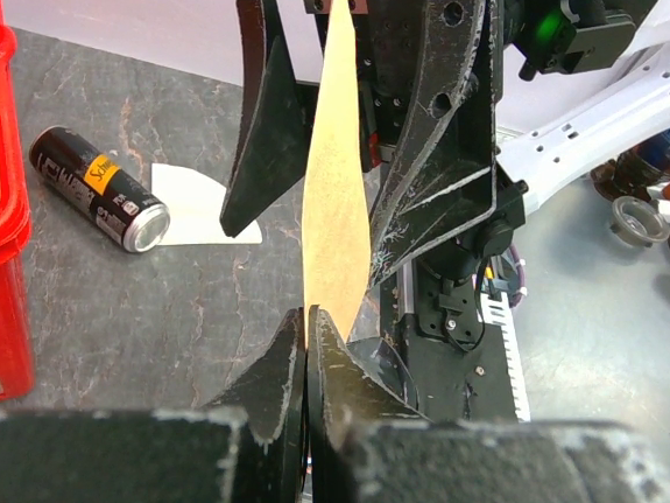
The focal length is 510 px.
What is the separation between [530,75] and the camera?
32.1 centimetres

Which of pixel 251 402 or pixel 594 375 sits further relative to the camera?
pixel 594 375

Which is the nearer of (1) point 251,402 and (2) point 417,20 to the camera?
(1) point 251,402

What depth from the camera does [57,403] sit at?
1.277 feet

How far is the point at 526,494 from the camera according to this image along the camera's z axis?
0.03 m

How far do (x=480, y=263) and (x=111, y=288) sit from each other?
379 millimetres

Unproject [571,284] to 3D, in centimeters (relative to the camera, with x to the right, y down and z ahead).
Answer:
(29.4, 4.1, 63.6)

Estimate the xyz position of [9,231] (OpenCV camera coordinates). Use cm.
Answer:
(-13.9, -0.8, 20.9)

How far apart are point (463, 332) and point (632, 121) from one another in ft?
0.82

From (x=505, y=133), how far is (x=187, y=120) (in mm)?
476

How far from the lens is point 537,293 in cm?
61.1

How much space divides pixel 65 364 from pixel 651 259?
0.73 metres

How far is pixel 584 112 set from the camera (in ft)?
1.53

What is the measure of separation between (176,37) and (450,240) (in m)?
0.48

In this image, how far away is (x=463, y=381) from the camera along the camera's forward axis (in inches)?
19.90

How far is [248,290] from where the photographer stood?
0.50 m

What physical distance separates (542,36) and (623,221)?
1.617ft

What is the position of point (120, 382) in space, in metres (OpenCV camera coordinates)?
(-0.180, 0.110, 0.413)

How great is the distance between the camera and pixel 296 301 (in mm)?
512

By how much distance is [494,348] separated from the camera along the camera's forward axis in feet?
1.77

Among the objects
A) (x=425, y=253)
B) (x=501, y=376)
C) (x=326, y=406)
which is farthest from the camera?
(x=425, y=253)

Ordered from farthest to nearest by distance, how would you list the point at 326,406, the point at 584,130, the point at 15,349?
the point at 584,130, the point at 15,349, the point at 326,406

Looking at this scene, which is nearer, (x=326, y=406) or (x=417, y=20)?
(x=326, y=406)
